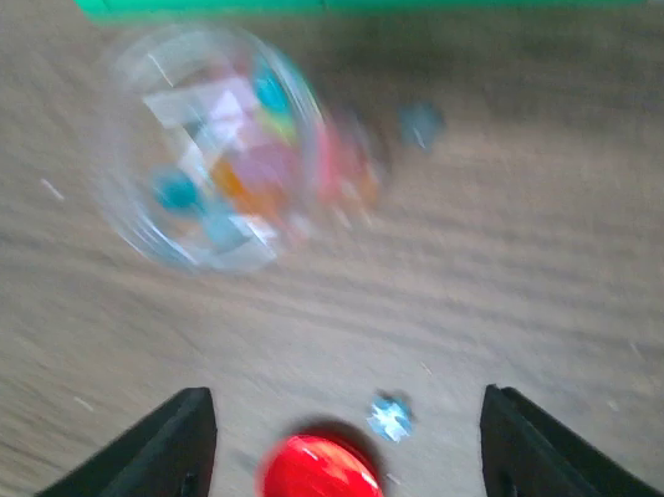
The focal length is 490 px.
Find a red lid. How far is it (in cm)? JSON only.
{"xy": [318, 487], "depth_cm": 25.5}
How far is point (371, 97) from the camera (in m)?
0.23
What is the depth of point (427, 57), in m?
0.22
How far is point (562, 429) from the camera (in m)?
0.07
